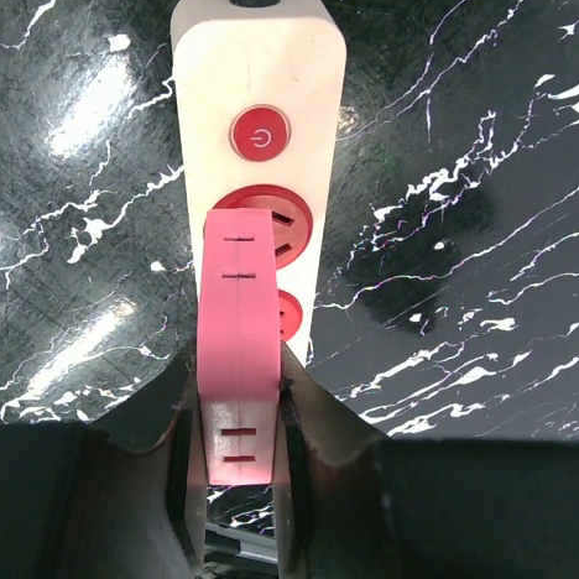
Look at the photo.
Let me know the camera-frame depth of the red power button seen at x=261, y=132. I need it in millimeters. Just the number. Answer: 137
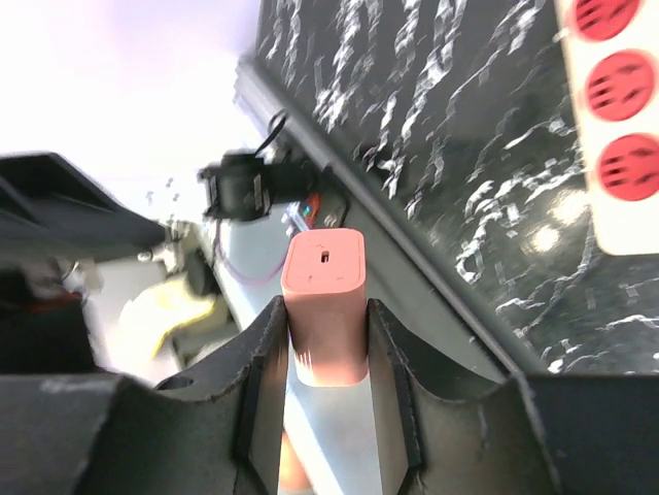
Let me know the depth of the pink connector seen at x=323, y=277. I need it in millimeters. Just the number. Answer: 130
